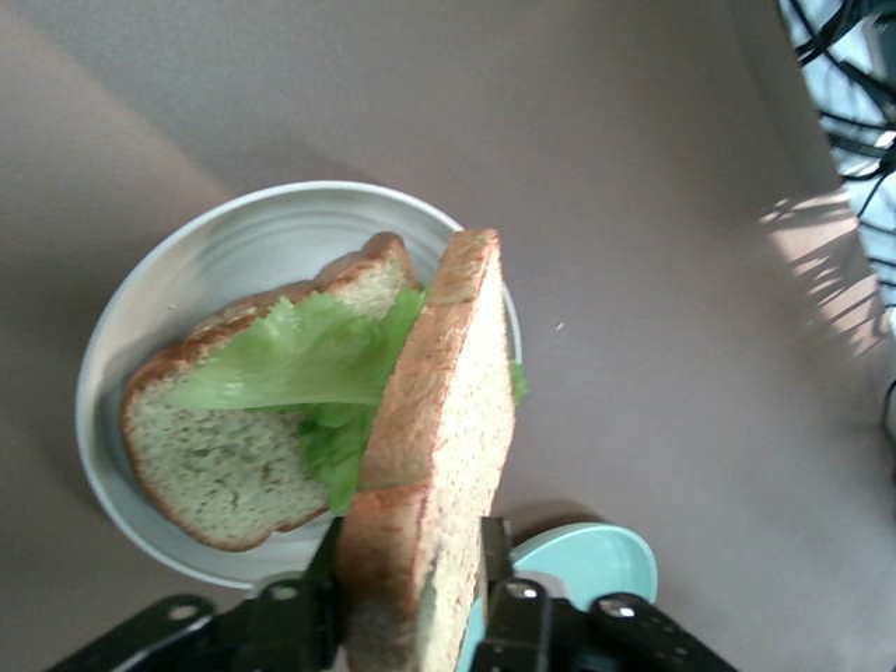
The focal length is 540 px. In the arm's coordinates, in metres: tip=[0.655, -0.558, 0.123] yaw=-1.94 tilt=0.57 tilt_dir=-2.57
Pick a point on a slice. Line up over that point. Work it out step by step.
Slice: pixel (443, 426)
Going straight down, the gripper lands at: (418, 547)
Error right in the picture ≈ 0.006 m
Error up in the picture ≈ 0.046 m
Picture right, in the arm's axes = (cos(yaw), sin(yaw)) = (cos(-1.94), sin(-1.94)) = (-0.361, -0.933)
Picture up, in the arm's axes = (-sin(yaw), cos(yaw)) = (0.933, -0.361)
Move = error right × picture right + error up × picture up = 0.006 × (-0.361, -0.933) + 0.046 × (0.933, -0.361) = (0.041, -0.022) m
Target = tip + move = (0.655, -0.558) + (0.041, -0.022) = (0.696, -0.580) m
Distance to move = √(0.041² + (-0.022)²) = 0.047 m
Lined up before the move (within 0.02 m)? 0.047 ≥ 0.02, so no
